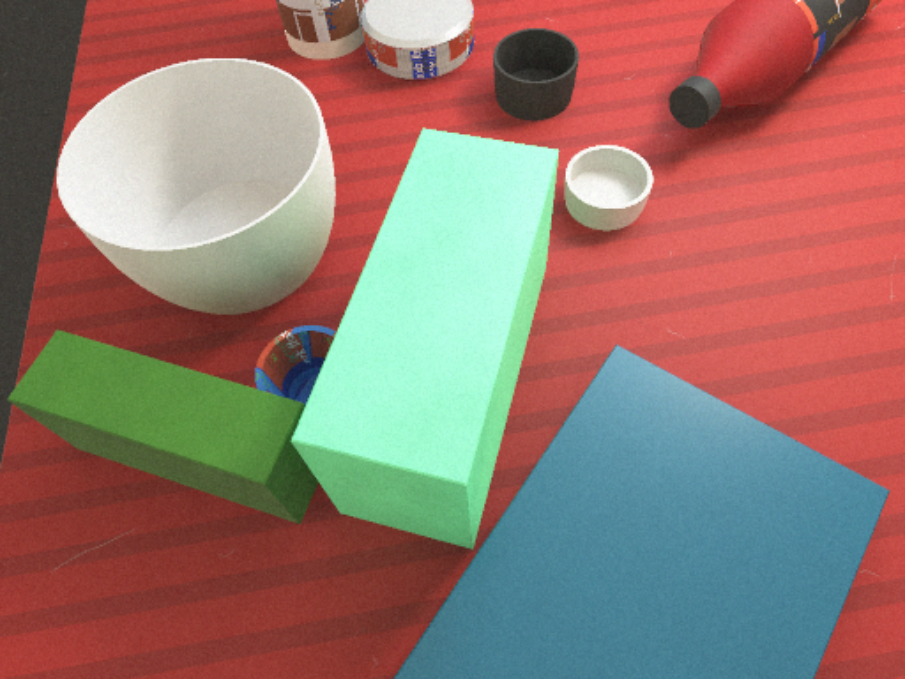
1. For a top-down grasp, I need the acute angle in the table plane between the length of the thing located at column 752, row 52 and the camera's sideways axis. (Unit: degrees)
45°
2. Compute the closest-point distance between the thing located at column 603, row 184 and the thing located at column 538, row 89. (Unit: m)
0.057m
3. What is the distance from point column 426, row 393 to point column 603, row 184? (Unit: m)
0.242m
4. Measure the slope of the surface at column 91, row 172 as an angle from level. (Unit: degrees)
87°
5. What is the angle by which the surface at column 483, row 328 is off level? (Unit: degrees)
0°
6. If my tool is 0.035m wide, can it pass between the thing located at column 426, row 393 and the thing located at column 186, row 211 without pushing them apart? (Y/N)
Y
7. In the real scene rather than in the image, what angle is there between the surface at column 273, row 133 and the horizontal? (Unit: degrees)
78°
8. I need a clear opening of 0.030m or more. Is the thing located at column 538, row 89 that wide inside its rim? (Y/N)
Y
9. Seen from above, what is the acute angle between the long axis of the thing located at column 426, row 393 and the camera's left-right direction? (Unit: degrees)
74°
